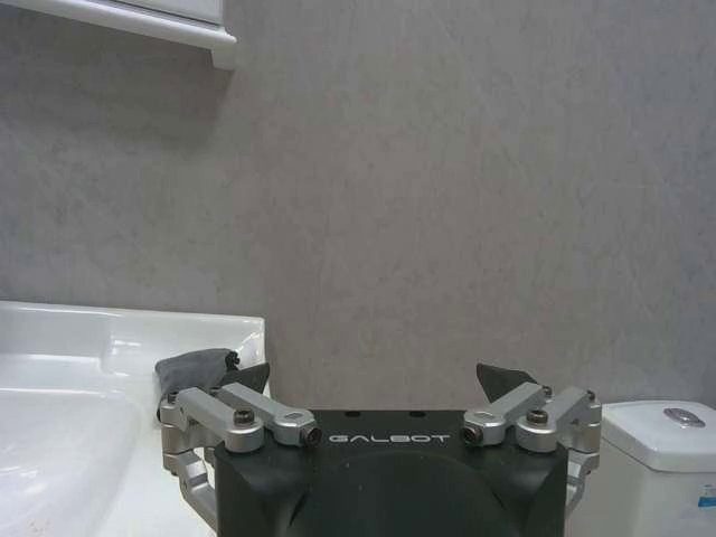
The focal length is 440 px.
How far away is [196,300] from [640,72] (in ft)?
2.850

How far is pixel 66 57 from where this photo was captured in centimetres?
56.2

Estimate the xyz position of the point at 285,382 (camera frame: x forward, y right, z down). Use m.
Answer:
(0.735, -0.113, 0.188)

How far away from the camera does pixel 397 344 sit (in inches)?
30.37

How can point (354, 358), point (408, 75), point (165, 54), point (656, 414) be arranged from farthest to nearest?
point (656, 414) → point (354, 358) → point (408, 75) → point (165, 54)

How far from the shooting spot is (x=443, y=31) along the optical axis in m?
0.678

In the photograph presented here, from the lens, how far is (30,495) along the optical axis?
47.1cm

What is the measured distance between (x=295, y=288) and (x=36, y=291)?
36.9 centimetres

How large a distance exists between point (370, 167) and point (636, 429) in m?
0.685

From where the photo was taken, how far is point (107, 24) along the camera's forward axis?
483 mm

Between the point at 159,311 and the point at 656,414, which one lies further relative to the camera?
the point at 656,414

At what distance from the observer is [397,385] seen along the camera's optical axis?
2.585ft

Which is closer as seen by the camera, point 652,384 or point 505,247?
point 505,247

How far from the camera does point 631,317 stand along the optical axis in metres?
0.879

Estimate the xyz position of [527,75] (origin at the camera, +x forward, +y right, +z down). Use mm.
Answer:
(725, 295, -329)

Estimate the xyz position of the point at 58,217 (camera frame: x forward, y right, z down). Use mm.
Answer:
(597, -408, -74)

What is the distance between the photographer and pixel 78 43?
0.562 m

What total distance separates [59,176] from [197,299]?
9.85 inches

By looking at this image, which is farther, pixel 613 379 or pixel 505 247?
pixel 613 379

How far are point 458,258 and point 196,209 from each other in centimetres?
44.0

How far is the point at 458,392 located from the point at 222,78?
2.185 feet

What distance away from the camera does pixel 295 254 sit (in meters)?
0.696

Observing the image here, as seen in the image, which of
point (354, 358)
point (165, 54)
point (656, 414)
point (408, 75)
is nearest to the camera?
point (165, 54)
